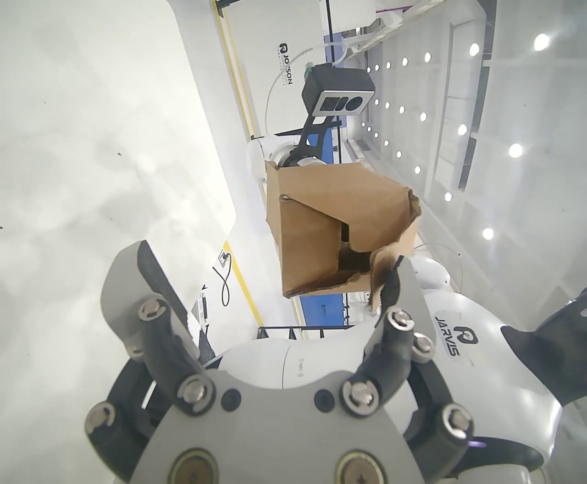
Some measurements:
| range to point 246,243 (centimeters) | 242 |
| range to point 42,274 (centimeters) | 22 |
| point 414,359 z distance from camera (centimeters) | 7 |
